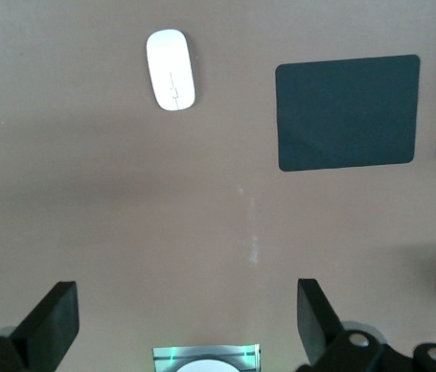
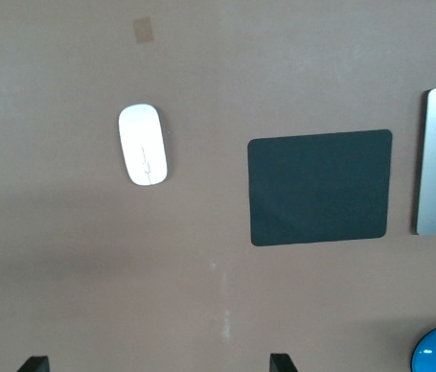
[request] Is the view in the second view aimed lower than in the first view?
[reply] No.
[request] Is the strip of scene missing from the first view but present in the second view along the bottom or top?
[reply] Top.
